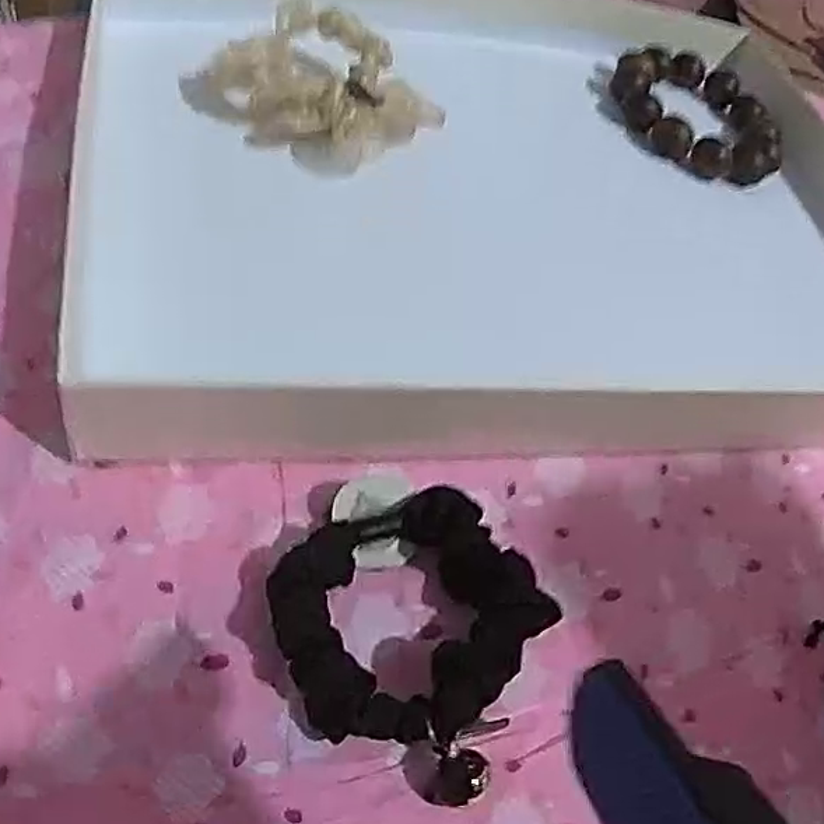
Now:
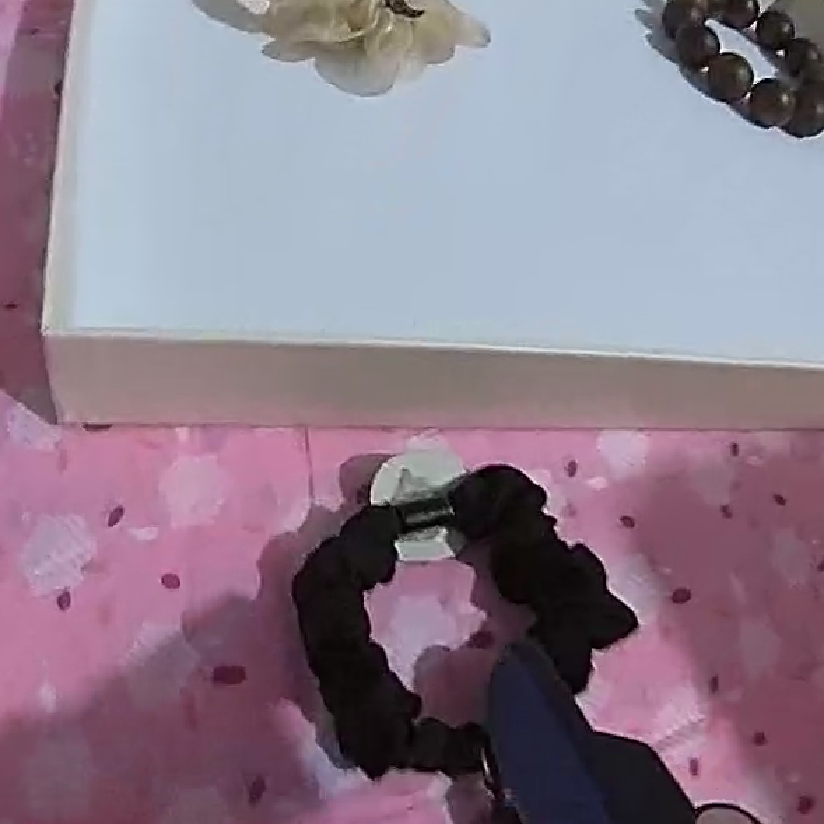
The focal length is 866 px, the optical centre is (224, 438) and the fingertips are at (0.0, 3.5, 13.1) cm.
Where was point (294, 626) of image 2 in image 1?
[268, 621]
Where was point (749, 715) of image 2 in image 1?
[679, 697]
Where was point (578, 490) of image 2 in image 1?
[517, 507]
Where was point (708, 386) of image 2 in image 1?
[642, 412]
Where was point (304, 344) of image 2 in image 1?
[277, 389]
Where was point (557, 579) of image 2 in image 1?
[488, 579]
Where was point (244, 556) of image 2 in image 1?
[227, 565]
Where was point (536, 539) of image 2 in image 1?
[469, 545]
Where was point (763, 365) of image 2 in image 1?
[696, 391]
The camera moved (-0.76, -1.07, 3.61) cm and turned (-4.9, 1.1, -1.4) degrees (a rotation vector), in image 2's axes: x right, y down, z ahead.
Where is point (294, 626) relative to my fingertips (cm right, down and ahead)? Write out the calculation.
Match in image 1: (268, 621)
Lens distortion: small
Without the rotation = (268, 621) rotated by (4.9, -1.1, 1.4) degrees = (247, 546)
Disparity in y = 546 - 626 = -80 px
Pixels from centre = 546 - 438 = 108 px
Depth = (focal length × move down - pixels from centre × move ahead) / disparity = (866 × (-1.07) - 108 × 3.61) / (-80) = (-926.62 - 389.88) / (-80) = -1316.5 / (-80) = 16.5 cm
Right of the camera = (x - centre x) × depth / focal length = (294 - 224) × 16.5 / 866 = 1.3 cm
Down from the camera = (y - centre y) × depth / focal length = (626 - 438) × 16.5 / 866 = 3.6 cm
From the fingertips = (right, down, depth) - fingertips = (1.3, 3.6, 16.5) - (0.0, 3.5, 13.1) = (1.3, 0.1, 3.4) cm
Would closing now pinch that exact spot? no
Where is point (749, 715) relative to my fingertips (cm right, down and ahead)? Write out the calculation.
Match in image 1: (679, 697)
Lens distortion: too large to triangulate
Depth by eye ≈ 16.0 cm
Right of the camera ≈ 11.7 cm
Down from the camera ≈ 6.2 cm
From the fingertips = (right, down, depth) - fingertips = (11.7, 6.2, 16.0) - (0.0, 3.5, 13.1) = (11.7, 2.7, 2.9) cm
Would closing now pinch that exact spot? no
